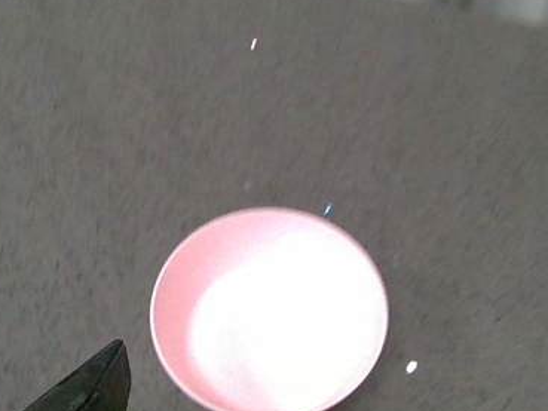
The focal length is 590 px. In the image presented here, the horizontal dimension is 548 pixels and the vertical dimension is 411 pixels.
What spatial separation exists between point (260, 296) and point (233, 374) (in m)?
0.05

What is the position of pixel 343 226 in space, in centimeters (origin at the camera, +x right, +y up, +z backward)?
(4.6, -1.4, -38.9)

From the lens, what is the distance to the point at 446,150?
433 millimetres

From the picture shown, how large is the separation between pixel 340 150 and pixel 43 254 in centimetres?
21.1

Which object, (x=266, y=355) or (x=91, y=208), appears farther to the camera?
(x=91, y=208)

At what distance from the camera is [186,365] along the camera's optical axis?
31.6 centimetres

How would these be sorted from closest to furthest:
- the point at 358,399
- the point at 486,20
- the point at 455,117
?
the point at 358,399 < the point at 455,117 < the point at 486,20

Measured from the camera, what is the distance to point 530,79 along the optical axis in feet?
1.60

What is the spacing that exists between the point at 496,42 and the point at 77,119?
35.9cm

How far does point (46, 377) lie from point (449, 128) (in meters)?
0.32

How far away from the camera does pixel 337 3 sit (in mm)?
543

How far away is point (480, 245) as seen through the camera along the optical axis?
1.250 ft

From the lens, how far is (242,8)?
53.4 cm

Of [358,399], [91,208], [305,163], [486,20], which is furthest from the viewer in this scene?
[486,20]

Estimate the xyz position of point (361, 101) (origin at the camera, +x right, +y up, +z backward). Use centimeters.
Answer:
(6.9, 8.1, -46.4)

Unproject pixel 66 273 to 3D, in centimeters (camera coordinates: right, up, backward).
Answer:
(-12.5, -4.1, -36.3)

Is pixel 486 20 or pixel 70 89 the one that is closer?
pixel 70 89

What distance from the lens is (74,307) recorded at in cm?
35.0

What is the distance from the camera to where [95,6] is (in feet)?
1.73

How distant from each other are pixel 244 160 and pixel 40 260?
14.8 centimetres

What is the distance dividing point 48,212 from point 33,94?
0.12 metres

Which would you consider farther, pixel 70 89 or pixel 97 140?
pixel 70 89

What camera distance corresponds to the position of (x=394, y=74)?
0.49 metres
